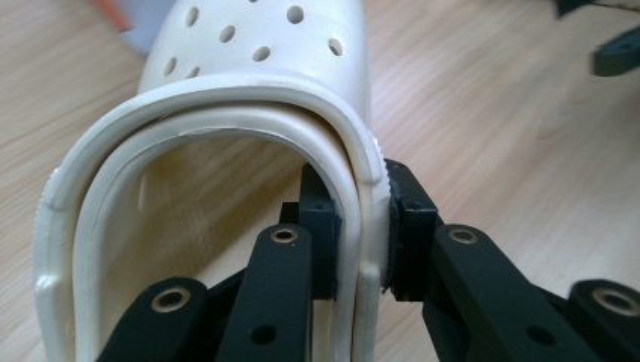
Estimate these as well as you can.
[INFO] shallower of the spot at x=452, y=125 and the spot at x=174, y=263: the spot at x=174, y=263
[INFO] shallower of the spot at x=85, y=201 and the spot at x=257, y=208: the spot at x=85, y=201
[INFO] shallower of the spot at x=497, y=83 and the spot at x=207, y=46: the spot at x=207, y=46
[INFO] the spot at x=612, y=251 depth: 214 millimetres
